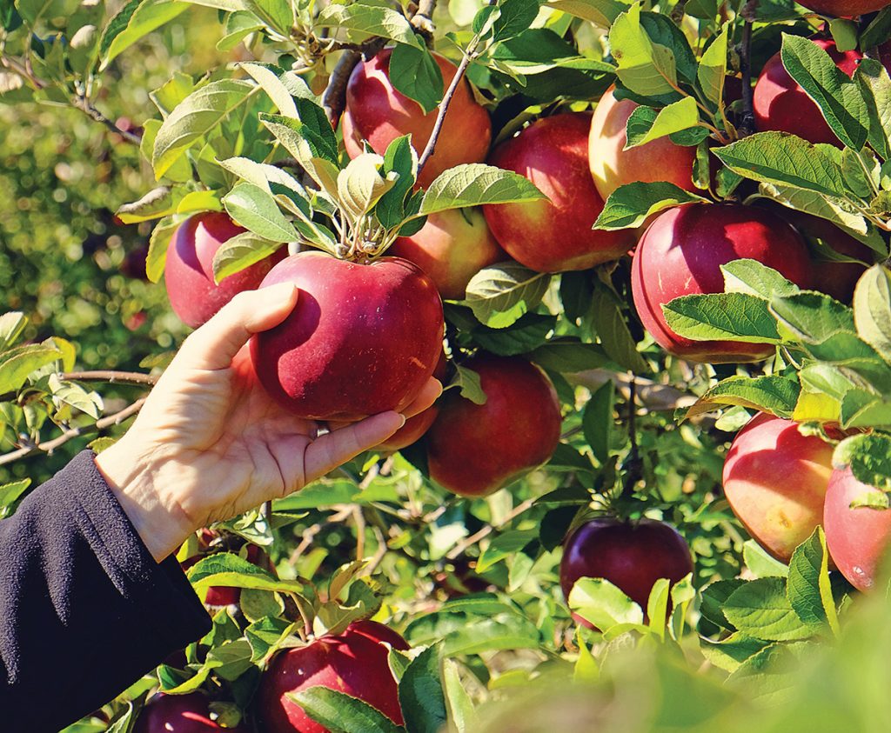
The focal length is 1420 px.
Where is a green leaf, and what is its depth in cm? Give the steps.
Position in the image: (784, 163)
Edges: (714, 148), (841, 177)
Apparent size = sqrt((841 - 714)^2 + (177 - 148)^2) = 130 px
Physical size ≈ 5.3 cm
Depth = focal length * physical size / apparent size = 1420 * 5.3 / 130 = 57.9 cm
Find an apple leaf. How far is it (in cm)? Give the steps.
Position in the image: (477, 188)
Edges: (424, 193), (532, 184)
Apparent size = sqrt((532 - 424)^2 + (193 - 184)^2) = 108 px
Physical size ≈ 4.8 cm
Depth = focal length * physical size / apparent size = 1420 * 4.8 / 108 = 63.1 cm
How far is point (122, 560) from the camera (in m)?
0.67
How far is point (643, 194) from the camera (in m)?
0.64
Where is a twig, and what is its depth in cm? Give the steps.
Position in the image: (445, 108)
Edges: (418, 177), (475, 38)
Apparent size = sqrt((475 - 418)^2 + (177 - 38)^2) = 150 px
Physical size ≈ 6.9 cm
Depth = focal length * physical size / apparent size = 1420 * 6.9 / 150 = 65.3 cm
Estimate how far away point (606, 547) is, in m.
0.80
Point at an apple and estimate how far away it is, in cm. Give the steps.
Position in the image: (350, 337)
Edges: (257, 376), (439, 300)
Apparent size = sqrt((439 - 257)^2 + (376 - 300)^2) = 197 px
Physical size ≈ 8.6 cm
Depth = focal length * physical size / apparent size = 1420 * 8.6 / 197 = 62.0 cm
